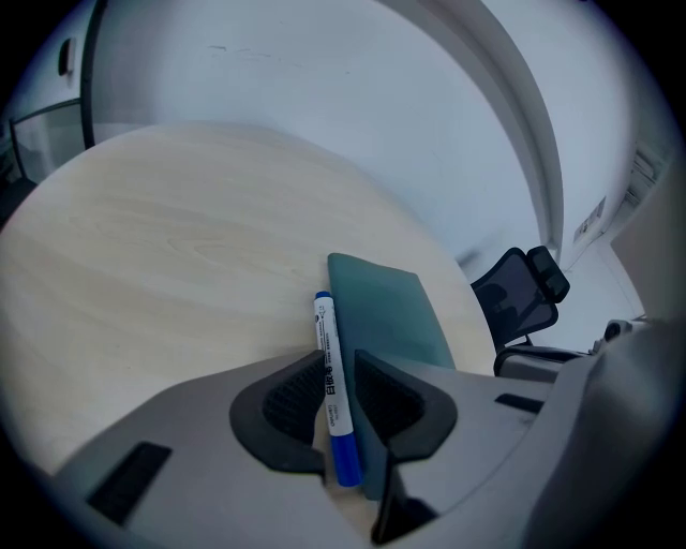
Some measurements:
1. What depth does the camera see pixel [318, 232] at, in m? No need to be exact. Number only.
0.22
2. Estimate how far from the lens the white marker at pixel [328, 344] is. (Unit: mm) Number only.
123
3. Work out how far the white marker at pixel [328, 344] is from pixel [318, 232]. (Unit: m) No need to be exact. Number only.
0.15
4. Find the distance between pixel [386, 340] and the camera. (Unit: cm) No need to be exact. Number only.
15
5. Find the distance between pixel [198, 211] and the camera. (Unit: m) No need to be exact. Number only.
0.14
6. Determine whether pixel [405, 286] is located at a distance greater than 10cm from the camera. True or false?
True.
